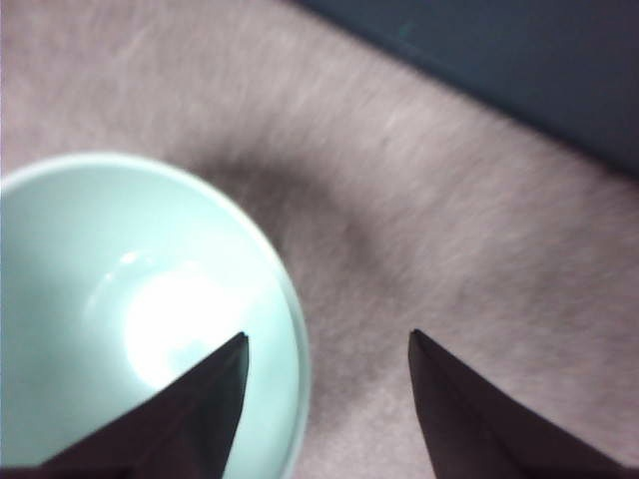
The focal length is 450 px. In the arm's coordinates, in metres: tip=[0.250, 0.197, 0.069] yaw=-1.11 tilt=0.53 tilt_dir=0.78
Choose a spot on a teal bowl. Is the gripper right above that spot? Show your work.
Teal bowl: pixel (136, 268)
Spot straight below the gripper: (351, 333)
Gap right in the image ~ -0.081 m
Gap up in the image ~ 0.023 m
Image right, in the arm's axes = (cos(yaw), sin(yaw)) = (cos(-1.11), sin(-1.11)) = (0.445, -0.896)
Image up, in the arm's axes = (-sin(yaw), cos(yaw)) = (0.896, 0.445)
Move = gap right * image right + gap up * image up = -0.081 * (0.445, -0.896) + 0.023 * (0.896, 0.445) = (-0.015, 0.083) m
New position = tip + move = (0.250, 0.197) + (-0.015, 0.083) = (0.235, 0.280) m
Length of the move = sqrt((-0.015)**2 + 0.083**2) = 0.084 m
Lined up (within 0.02 m)? 0.084 >= 0.02, so no
